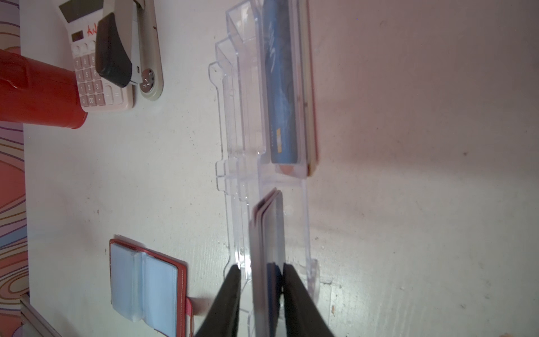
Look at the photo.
- How far ahead of your fingertips is the red pen cup, counting only the way the gripper faces? In cm, please. Number only.
= 22.0
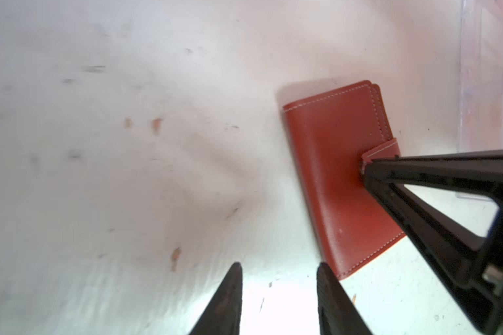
- How far ahead of your fingertips is the outer cover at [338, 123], counting only the way the gripper faces? In cm, please. Number only.
= 7.4
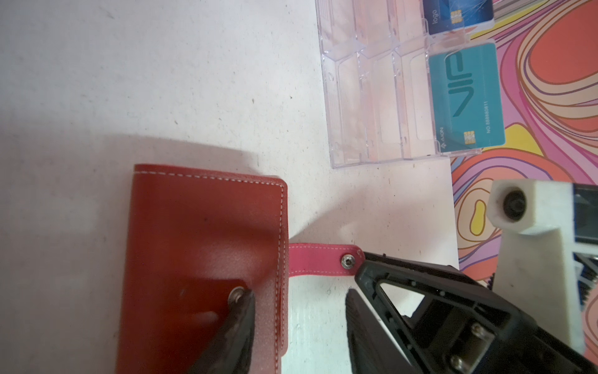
- How far ahead of your fingertips is the blue credit card at [449, 14], counting only the way the gripper faces? In cm, please. Number only.
= 17.6
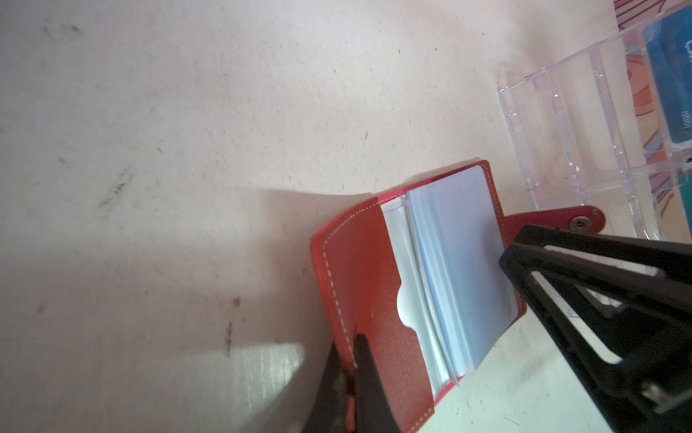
- How far ahead of your fingertips is the red cover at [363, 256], counting only the way the gripper faces? In cm, please. Number only.
= 1.7
